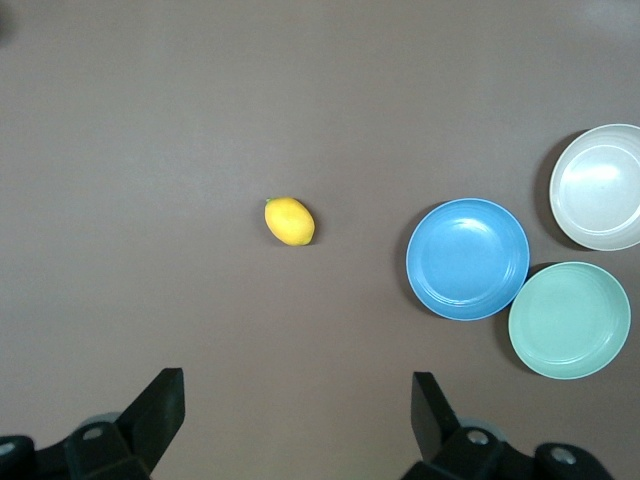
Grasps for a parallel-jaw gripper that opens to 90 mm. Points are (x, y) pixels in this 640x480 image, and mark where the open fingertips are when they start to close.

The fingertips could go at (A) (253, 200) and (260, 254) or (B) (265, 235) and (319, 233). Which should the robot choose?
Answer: B

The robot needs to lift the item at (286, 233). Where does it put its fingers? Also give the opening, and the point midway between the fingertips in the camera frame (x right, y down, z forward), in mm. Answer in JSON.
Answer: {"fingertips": [[278, 195], [302, 247]], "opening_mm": 90, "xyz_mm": [-51, -36, 609]}

